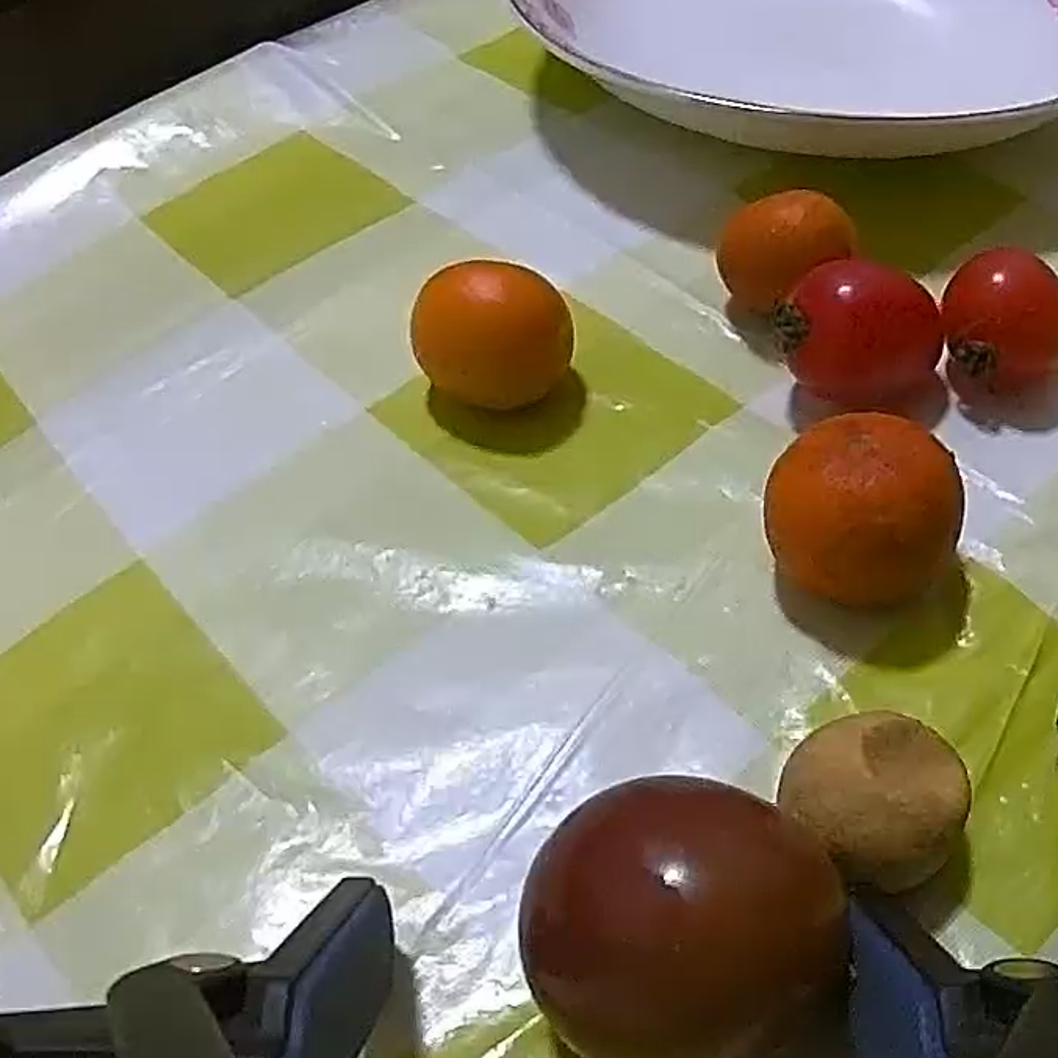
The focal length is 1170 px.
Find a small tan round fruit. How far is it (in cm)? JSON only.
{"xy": [878, 789], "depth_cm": 16.0}
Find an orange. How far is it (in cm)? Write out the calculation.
Pixel: (861, 506)
Opposite edges: (764, 510), (963, 510)
Size in pixels = 963 - 764 = 199 px
Actual size ≈ 3.5 cm
Distance = focal length · actual size / size in pixels = 1170 · 3.5 / 199 = 20.6 cm
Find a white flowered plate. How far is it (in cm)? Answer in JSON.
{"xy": [783, 5], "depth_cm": 33.0}
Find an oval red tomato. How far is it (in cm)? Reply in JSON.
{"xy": [861, 329], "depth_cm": 22.0}
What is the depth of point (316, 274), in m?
0.273
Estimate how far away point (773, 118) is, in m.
0.247
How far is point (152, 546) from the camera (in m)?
0.223
